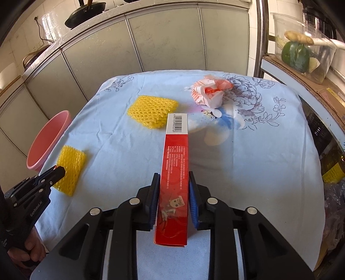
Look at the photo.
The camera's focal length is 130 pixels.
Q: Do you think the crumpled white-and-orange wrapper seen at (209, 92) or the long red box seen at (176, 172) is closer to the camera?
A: The long red box
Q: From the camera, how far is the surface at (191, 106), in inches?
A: 8.8 inches
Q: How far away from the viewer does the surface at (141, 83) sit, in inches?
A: 11.8 inches
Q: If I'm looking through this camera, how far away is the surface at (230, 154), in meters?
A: 0.157 meters
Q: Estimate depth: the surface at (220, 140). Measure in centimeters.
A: 17.3 centimeters
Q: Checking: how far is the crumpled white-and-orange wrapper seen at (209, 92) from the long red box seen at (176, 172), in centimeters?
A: 13.2 centimeters
